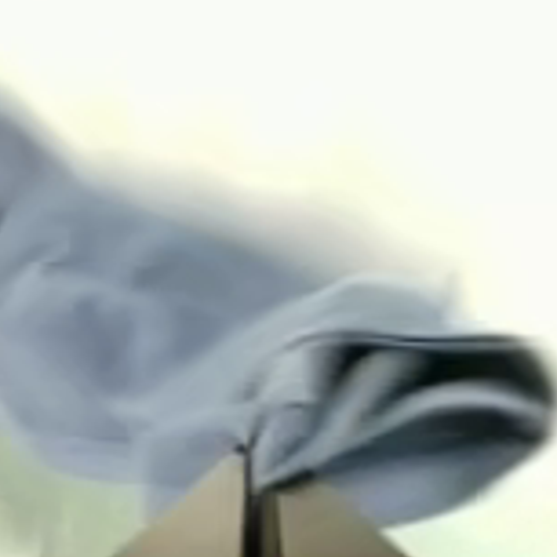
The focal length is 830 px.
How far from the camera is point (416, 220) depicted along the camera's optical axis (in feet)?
1.328

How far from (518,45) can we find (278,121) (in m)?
0.123

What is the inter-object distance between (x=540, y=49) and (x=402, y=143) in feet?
0.241

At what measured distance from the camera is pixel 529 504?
1.228ft

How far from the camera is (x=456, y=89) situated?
0.396 meters

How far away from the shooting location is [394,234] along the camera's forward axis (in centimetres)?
40.9

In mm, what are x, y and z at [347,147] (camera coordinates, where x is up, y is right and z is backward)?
(65, 34, -421)

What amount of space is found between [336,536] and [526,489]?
0.855ft

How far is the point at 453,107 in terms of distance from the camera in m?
0.397

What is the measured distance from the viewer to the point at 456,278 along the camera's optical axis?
1.296 feet

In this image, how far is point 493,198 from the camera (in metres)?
0.390

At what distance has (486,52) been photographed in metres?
0.388

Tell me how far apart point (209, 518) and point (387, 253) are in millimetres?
275

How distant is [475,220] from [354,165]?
0.216 feet

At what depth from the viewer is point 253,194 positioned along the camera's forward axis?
0.440m

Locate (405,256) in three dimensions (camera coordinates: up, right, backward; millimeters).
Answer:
(10, 61, -406)

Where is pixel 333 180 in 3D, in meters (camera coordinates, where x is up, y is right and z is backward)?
(0.049, 0.027, -0.423)

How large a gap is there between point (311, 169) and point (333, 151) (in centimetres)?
1.4
